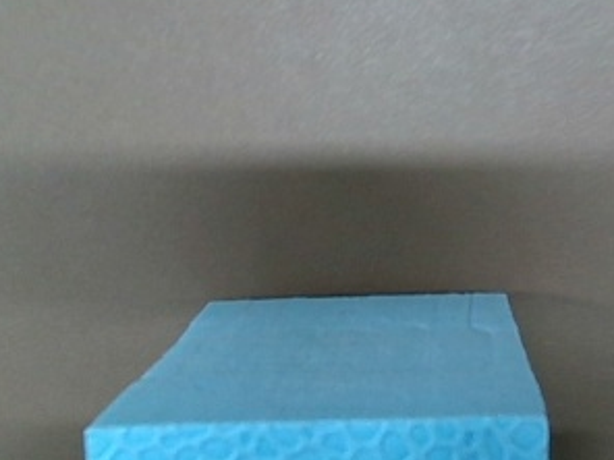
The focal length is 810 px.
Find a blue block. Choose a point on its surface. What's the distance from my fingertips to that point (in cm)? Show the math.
Where the fingertips would meet: pixel (354, 451), depth ≈ 16.4 cm
Blue block: pixel (308, 434), depth ≈ 10.6 cm
Ahead = object depth − fingertip depth = 10.6 − 16.4 = -5.8 cm
Right of the fingertips ≈ -0.2 cm
Down from the fingertips ≈ -2.4 cm
Total distance = √(ahead² + right² + down²) = √((-5.8)² + (-0.2)² + (-2.4)²) = 6.3 cm
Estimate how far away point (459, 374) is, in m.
0.122
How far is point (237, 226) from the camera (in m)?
0.166
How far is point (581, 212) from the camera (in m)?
0.164
